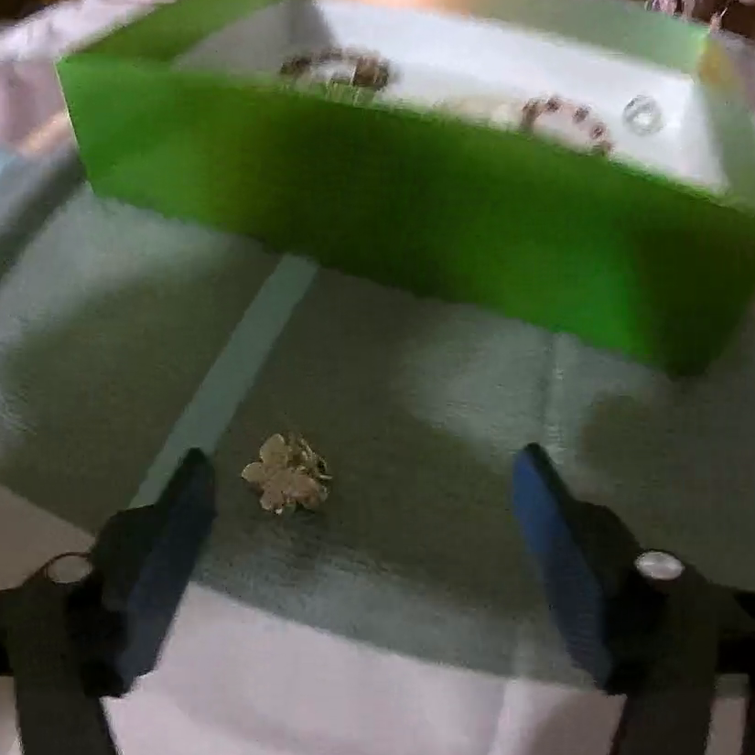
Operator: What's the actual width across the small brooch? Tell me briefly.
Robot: 2.2 cm wide.
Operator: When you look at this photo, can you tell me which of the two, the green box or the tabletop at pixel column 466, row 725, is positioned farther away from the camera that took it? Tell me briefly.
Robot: The green box is farther.
